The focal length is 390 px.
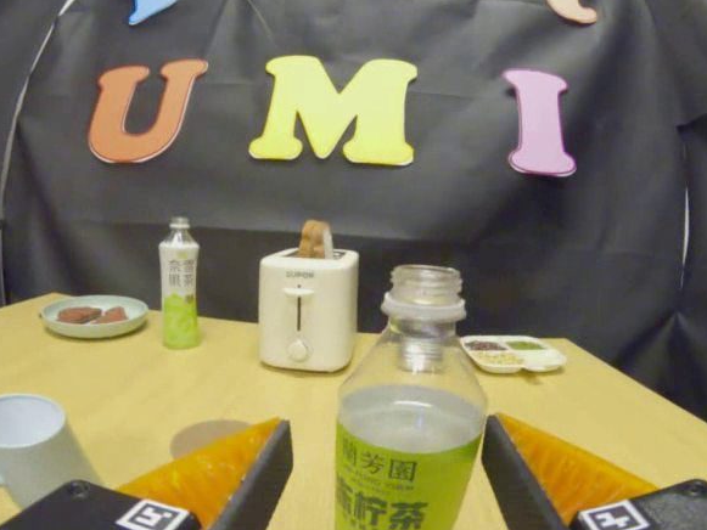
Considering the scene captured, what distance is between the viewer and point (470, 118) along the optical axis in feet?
2.460

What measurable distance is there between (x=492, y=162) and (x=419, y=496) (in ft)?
2.481

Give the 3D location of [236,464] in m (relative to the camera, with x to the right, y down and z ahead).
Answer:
(-0.039, 0.073, 0.106)

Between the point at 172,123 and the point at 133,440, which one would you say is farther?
the point at 172,123

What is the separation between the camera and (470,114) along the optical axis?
2.462 feet

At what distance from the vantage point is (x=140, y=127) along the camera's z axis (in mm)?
747

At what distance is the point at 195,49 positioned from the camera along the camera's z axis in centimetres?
73.7

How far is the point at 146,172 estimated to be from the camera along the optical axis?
2.452 ft

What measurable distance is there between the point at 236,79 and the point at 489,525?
0.932 meters

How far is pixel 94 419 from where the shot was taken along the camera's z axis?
294mm

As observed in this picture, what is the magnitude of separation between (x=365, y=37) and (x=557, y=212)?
628 mm

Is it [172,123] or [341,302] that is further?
[172,123]

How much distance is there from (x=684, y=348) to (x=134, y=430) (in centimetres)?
103.7

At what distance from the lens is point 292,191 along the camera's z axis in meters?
0.762

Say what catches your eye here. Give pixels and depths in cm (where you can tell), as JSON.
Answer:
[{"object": "bottle", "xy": [408, 435], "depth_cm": 12.1}, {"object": "coaster", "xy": [208, 435]}, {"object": "worktop", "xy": [139, 393], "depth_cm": 37.0}, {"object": "white cup", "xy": [23, 447]}]

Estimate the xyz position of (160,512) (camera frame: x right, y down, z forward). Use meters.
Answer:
(-0.049, 0.067, 0.066)

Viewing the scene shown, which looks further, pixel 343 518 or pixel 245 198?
pixel 245 198

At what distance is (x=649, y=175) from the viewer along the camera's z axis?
69.8cm
